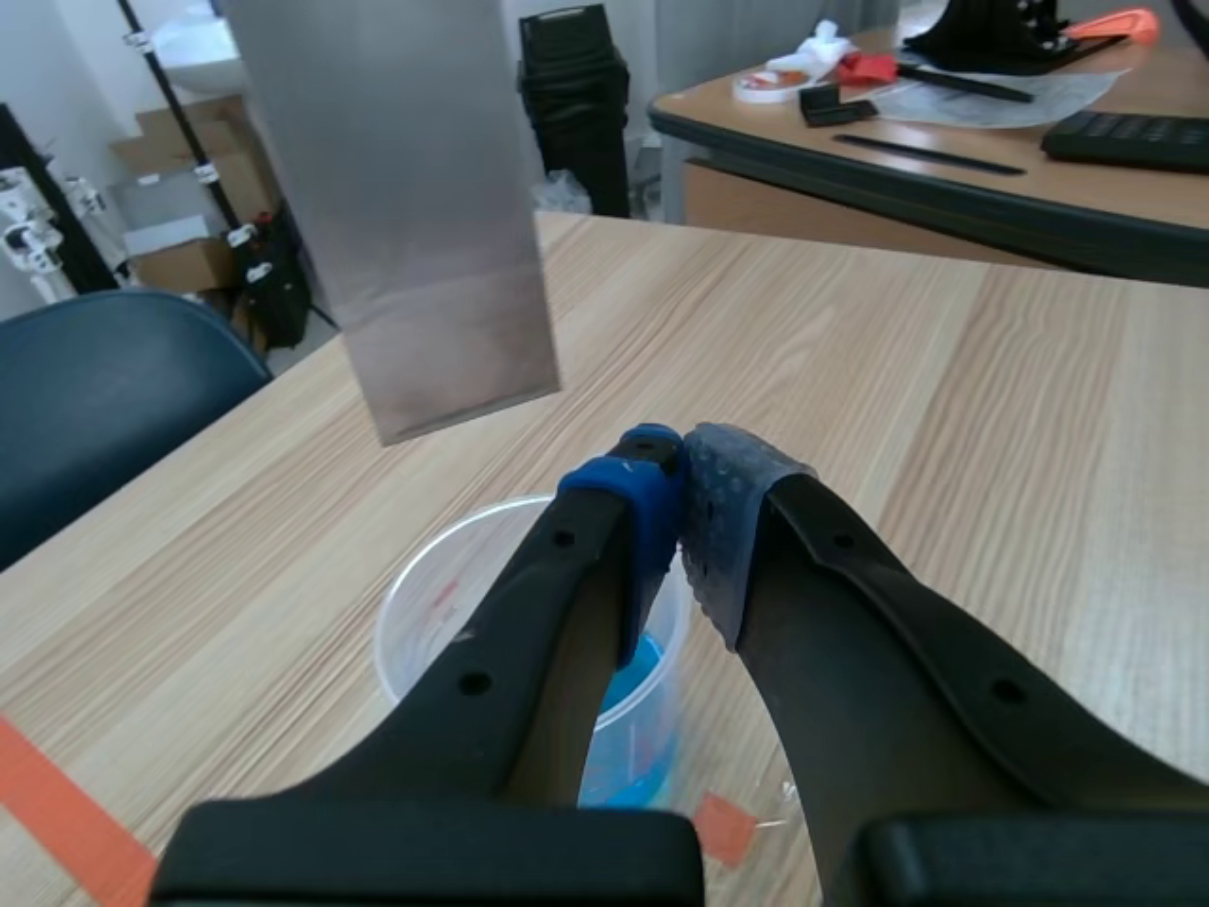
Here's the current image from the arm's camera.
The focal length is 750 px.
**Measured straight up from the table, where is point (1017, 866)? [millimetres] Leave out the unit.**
204

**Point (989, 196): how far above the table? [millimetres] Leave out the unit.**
20

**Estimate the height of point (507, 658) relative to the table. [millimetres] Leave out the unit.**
194

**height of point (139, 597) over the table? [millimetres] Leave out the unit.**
0

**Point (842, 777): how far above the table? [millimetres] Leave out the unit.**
168

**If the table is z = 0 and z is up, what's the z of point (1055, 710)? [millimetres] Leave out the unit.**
191

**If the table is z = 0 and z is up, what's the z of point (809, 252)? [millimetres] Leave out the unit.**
0

